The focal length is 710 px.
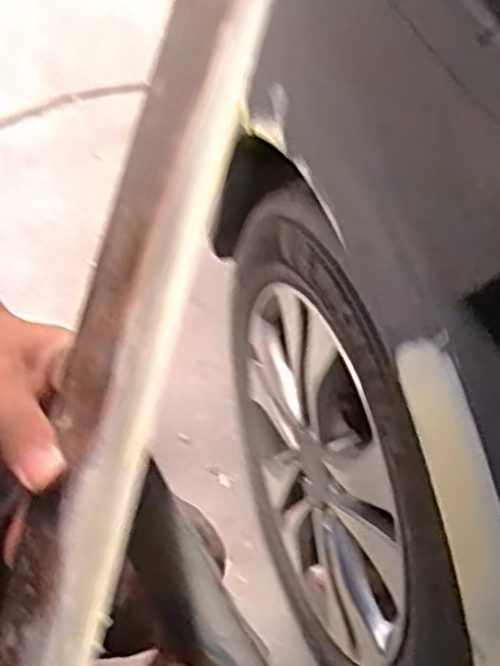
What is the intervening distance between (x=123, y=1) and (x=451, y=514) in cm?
146.2

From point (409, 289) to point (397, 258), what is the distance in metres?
0.021

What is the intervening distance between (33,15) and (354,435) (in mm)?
1335

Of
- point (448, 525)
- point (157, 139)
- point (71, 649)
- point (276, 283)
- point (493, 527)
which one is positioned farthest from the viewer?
point (276, 283)

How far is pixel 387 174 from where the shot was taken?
44.1cm

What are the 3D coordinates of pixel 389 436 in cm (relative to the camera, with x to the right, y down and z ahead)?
(11.3, 8.5, 59.6)

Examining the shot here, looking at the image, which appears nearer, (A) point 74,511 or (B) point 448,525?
(A) point 74,511

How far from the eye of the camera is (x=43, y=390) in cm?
30.2

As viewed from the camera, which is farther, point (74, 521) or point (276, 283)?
point (276, 283)

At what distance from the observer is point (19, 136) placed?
4.624ft

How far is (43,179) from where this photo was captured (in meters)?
1.384

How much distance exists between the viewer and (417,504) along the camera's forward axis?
58.0cm

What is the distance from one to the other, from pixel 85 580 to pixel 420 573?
44.5cm

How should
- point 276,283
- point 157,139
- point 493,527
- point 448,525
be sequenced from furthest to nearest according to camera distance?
1. point 276,283
2. point 448,525
3. point 493,527
4. point 157,139

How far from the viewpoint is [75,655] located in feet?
0.718

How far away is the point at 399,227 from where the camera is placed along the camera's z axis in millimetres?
440

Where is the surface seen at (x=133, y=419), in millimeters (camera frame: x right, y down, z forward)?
(-39, 29, 232)

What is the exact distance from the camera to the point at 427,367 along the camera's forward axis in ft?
1.466

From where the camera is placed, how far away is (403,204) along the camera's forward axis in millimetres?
435

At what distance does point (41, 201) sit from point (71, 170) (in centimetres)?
9.2

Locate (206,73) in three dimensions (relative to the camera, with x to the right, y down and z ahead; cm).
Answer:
(-1.7, -10.0, 27.5)

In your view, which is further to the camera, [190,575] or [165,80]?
[165,80]

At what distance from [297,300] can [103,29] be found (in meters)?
1.095
